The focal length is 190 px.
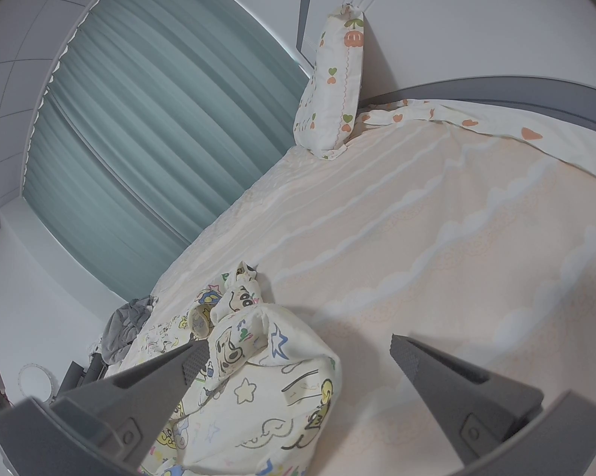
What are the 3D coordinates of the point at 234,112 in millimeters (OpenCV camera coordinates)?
(-455, -912, 1220)

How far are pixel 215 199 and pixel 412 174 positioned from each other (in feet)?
5.17

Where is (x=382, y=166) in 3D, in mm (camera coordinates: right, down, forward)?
(129, -110, 274)

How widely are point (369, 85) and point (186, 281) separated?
2.926 feet

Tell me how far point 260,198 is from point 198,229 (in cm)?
126.0

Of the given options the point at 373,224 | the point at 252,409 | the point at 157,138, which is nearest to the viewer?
the point at 252,409

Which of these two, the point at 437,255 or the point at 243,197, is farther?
the point at 243,197

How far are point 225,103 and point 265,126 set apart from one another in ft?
1.12

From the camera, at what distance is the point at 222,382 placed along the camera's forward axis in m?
0.15

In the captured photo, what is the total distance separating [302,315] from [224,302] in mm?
95

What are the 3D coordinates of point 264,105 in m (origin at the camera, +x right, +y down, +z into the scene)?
(-0.235, -0.951, 1.227)

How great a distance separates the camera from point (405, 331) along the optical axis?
0.332 feet

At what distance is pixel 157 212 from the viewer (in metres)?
1.52

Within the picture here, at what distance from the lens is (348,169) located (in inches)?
13.51

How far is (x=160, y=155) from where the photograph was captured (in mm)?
1293

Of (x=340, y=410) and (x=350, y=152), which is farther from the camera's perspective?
(x=350, y=152)

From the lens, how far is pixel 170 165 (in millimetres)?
1346

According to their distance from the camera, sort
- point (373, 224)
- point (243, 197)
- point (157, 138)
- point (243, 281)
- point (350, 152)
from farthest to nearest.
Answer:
point (157, 138) → point (243, 197) → point (350, 152) → point (243, 281) → point (373, 224)

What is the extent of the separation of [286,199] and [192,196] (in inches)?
54.92

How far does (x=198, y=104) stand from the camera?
3.783 ft

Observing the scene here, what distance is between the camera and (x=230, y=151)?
4.453ft

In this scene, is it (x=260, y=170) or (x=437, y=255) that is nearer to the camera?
(x=437, y=255)

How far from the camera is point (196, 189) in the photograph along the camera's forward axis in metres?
1.47
